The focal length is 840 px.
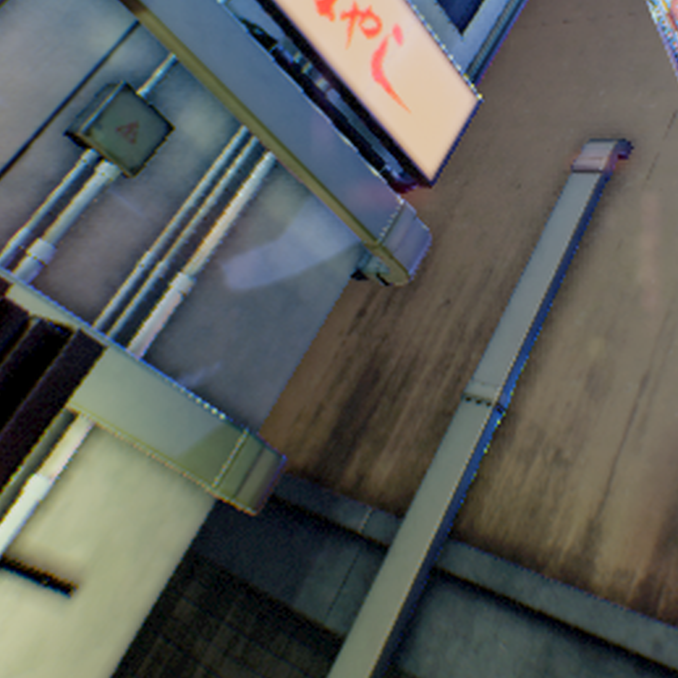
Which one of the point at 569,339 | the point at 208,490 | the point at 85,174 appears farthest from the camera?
the point at 569,339

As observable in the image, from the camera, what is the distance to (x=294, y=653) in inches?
243

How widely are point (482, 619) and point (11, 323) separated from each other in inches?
153

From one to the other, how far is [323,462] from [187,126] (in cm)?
344

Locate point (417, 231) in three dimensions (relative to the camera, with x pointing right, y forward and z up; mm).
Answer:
(456, 4732, 618)

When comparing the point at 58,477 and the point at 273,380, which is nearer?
the point at 58,477

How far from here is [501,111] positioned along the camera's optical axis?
7933mm

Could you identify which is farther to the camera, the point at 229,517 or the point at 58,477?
the point at 229,517

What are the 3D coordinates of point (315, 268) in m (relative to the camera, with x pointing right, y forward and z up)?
(-0.11, 4.81, 0.42)

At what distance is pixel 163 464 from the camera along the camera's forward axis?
14.6 ft

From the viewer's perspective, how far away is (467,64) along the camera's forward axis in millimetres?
5317

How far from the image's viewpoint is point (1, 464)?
2261 millimetres

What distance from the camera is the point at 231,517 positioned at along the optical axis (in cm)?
723

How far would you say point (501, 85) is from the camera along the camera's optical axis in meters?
8.17

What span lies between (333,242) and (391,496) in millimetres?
2235

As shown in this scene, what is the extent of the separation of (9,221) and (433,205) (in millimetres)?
4654

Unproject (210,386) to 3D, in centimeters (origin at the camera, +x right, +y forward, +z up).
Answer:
(-60, 453, -19)

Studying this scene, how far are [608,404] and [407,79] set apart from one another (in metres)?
2.53

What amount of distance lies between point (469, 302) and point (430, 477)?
161 centimetres

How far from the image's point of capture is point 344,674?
5521 mm

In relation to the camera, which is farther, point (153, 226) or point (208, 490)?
point (208, 490)

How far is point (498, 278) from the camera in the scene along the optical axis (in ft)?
22.1

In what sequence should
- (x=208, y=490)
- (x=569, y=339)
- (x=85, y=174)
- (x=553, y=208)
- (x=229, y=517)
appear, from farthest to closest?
(x=229, y=517) → (x=553, y=208) → (x=569, y=339) → (x=208, y=490) → (x=85, y=174)
